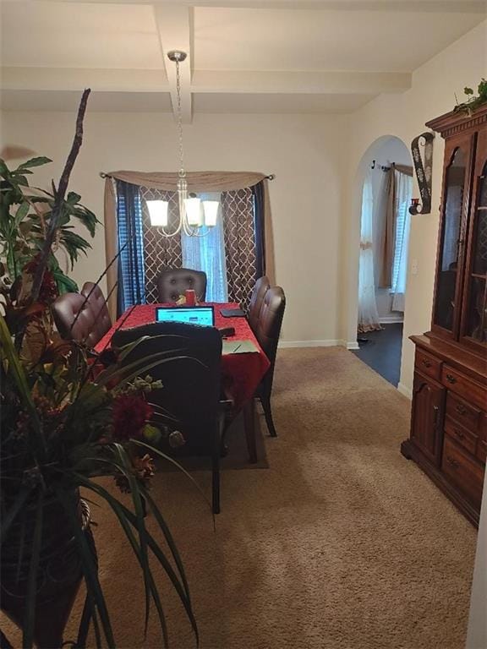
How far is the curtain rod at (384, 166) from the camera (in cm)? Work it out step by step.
Edges: (370, 164), (394, 167)
Real span ≈ 34.5 cm
Span in the image = √((394 − 370)² + (167 − 164)²) = 24 px
Focal length ≈ 450 px
Depth = focal length × real span ÷ span in the image = 450 × 34.5 ÷ 24 = 646.9 cm
